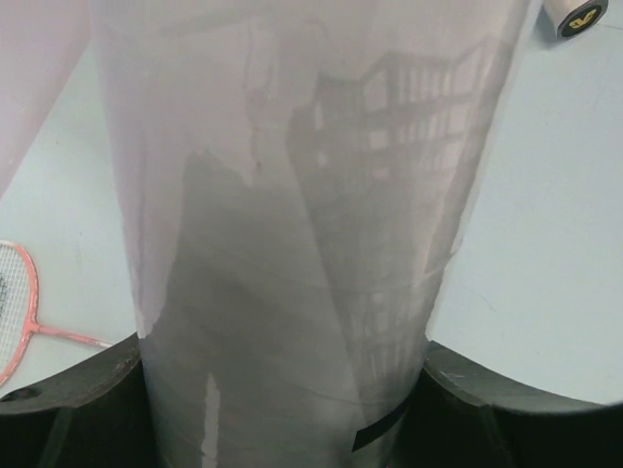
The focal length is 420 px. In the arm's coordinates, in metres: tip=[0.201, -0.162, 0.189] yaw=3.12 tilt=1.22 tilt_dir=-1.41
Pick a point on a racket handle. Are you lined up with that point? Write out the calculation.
Racket handle: pixel (47, 330)
Going straight down, the gripper lands at: (397, 352)
Gap right in the picture ≈ -0.391 m
Gap up in the picture ≈ 0.044 m
Picture right, in the arm's axes = (cos(yaw), sin(yaw)) = (cos(3.12), sin(3.12)) = (-1.000, 0.022)
Picture up, in the arm's axes = (-sin(yaw), cos(yaw)) = (-0.022, -1.000)
Move = gap right × picture right + gap up × picture up = -0.391 × (-1.000, 0.022) + 0.044 × (-0.022, -1.000) = (0.390, -0.053) m
Target = tip + move = (0.201, -0.162) + (0.390, -0.053) = (0.591, -0.215) m
Length of the move = √(0.390² + (-0.053)²) = 0.394 m
Lined up (within 0.02 m)? 0.394 ≥ 0.02, so no
